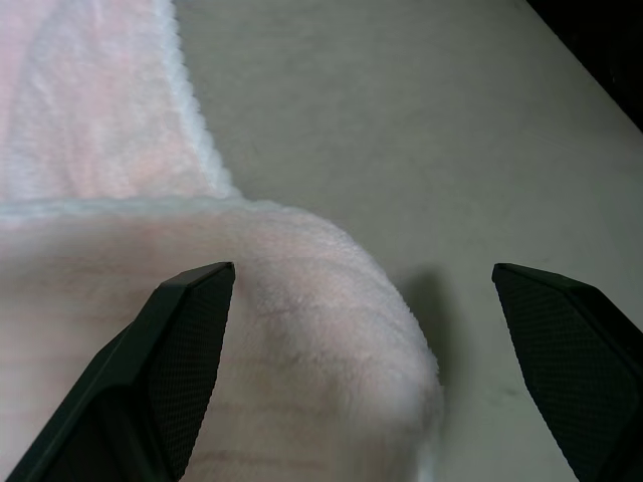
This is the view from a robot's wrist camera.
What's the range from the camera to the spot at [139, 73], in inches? 5.8
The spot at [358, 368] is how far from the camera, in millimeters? 97
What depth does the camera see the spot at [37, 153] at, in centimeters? 12.5
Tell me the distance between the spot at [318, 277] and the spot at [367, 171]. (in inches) 2.1
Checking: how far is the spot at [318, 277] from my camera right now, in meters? 0.108
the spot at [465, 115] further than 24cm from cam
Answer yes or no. no
